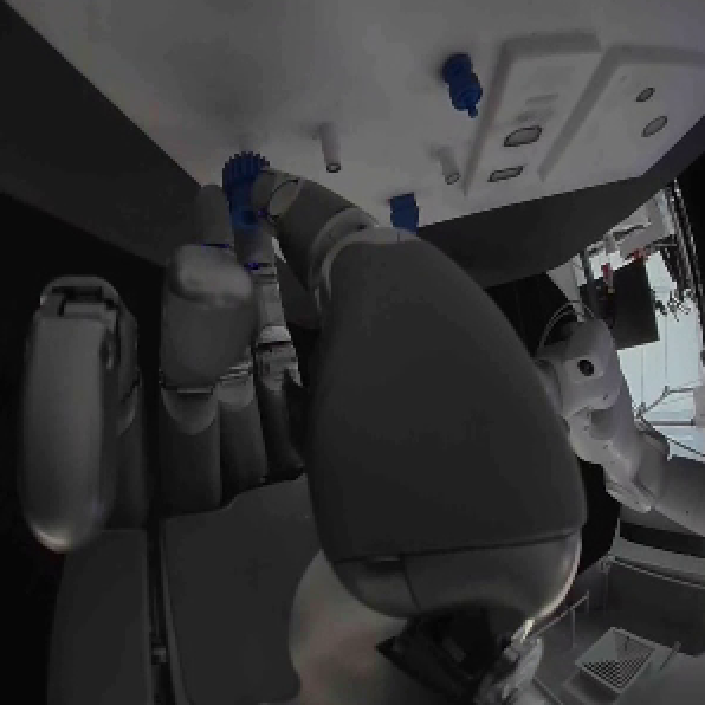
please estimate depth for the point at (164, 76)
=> 8.5 cm, roughly.
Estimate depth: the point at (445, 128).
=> Roughly 15.0 cm.
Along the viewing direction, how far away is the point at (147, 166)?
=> Roughly 13.1 cm from the viewpoint.
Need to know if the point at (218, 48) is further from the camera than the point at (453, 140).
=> no
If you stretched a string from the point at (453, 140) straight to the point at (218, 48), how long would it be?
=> Just about 13.2 cm.
